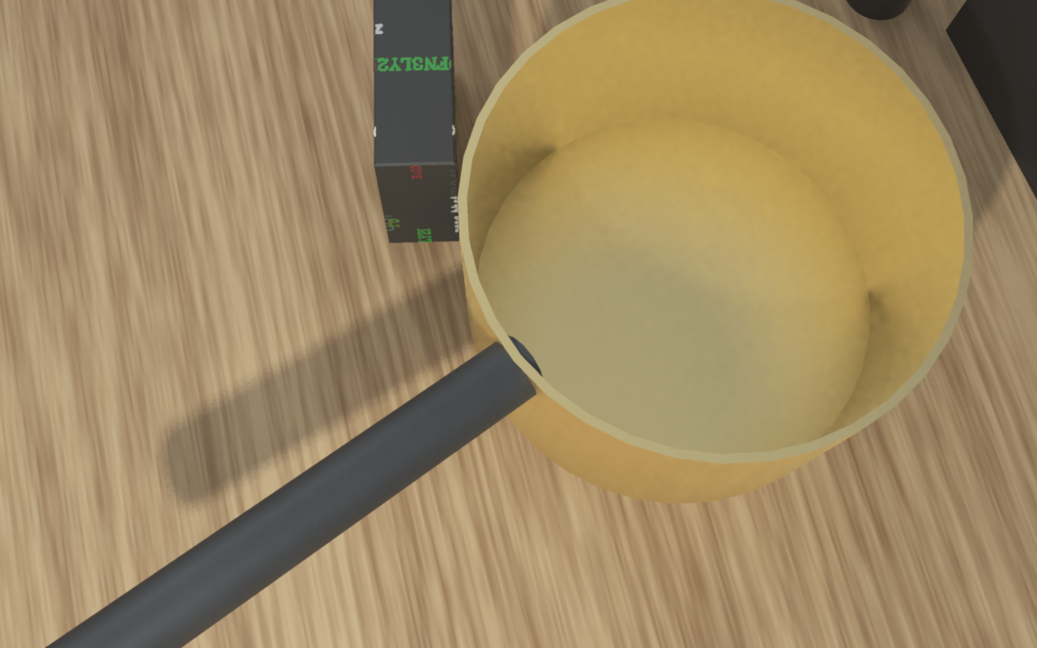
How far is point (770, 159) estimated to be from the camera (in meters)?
0.50

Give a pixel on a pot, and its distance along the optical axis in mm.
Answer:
(650,280), 479 mm

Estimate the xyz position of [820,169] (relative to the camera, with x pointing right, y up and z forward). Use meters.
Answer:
(0.123, 0.063, 0.484)

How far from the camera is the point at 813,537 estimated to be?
1.488 feet

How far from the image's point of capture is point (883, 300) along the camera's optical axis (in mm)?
462

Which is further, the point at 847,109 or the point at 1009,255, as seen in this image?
the point at 1009,255

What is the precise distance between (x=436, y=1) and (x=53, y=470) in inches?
8.98

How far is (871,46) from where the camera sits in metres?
0.41

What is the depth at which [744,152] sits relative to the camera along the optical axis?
49.7cm

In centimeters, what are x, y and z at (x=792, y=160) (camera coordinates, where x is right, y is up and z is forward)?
(11.4, 6.8, 49.5)

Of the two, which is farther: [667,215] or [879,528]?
[667,215]

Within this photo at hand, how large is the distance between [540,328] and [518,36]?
134 millimetres

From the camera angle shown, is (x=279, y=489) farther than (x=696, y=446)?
No

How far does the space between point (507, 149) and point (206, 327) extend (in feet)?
0.46

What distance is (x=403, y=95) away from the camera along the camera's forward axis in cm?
42.2

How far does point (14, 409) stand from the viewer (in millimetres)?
459

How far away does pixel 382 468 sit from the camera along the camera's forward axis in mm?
352

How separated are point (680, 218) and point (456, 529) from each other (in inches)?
6.11
